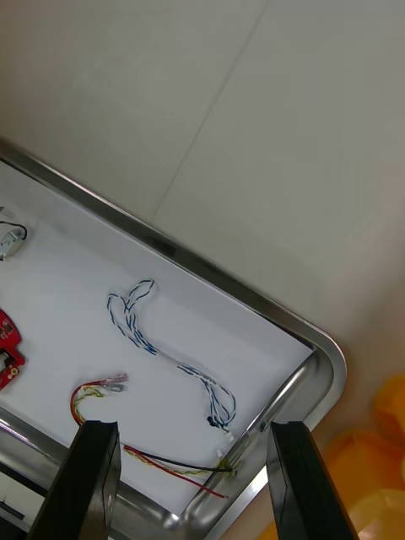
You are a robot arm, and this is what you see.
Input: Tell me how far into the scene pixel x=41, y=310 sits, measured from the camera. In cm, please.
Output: Approximately 27.8 centimeters.
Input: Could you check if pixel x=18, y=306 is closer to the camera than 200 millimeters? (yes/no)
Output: no
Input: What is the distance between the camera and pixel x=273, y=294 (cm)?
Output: The camera is 25.2 centimeters from pixel x=273, y=294.
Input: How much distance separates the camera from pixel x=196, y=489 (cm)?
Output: About 29.9 centimeters.
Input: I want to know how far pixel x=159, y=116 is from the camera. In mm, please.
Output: It's roughly 233 millimeters from the lens.
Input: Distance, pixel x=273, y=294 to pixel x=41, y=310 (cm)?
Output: It's about 19.1 centimeters.
